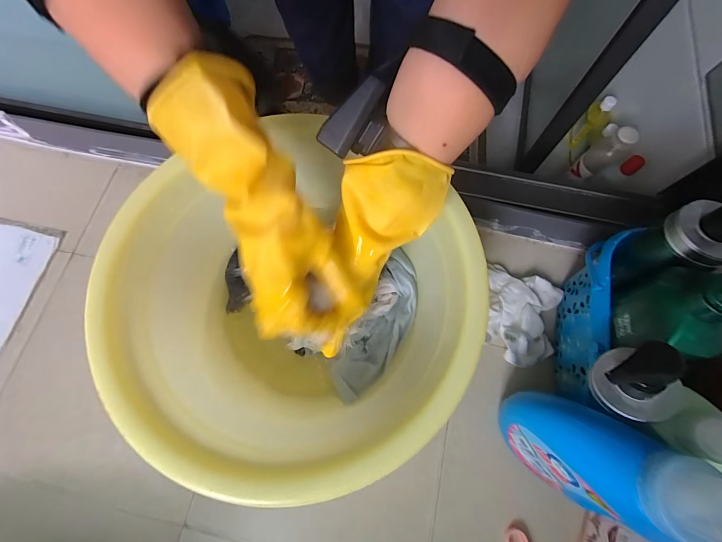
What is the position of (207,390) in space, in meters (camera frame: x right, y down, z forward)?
(-0.177, 0.137, 0.374)

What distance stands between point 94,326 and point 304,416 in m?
0.241

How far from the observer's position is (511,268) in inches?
19.67

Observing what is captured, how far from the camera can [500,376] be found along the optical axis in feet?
1.471

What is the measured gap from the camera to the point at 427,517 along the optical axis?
1.297 ft

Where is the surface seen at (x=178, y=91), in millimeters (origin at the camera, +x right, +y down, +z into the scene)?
(-127, -125, 226)

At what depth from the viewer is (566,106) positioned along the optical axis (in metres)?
0.610

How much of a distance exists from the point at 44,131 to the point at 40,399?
454 mm

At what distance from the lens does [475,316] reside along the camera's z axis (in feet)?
1.019

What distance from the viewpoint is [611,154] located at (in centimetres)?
66.6

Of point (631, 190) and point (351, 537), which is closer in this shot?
point (351, 537)

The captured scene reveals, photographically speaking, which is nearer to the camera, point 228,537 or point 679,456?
point 679,456

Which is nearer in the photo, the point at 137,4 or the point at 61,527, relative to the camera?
the point at 137,4

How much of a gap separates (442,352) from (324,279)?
0.139 metres

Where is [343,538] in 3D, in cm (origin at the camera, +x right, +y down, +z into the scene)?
(-2.1, 32.1, 39.0)

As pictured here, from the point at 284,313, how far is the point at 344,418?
191mm

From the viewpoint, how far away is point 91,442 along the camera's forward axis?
442 mm

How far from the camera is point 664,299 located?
299 mm

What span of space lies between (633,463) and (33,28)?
1.439 meters

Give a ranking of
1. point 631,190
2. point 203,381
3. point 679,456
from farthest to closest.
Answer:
point 631,190 → point 203,381 → point 679,456

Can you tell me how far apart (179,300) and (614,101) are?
3.117 ft

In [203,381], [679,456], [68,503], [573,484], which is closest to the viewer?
[679,456]

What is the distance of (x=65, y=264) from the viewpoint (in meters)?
0.501
